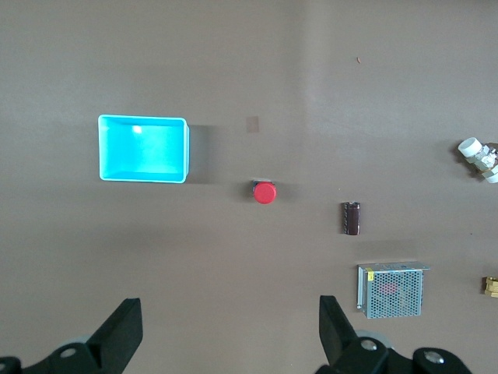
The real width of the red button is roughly 39 mm.
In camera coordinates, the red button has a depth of 524 mm.
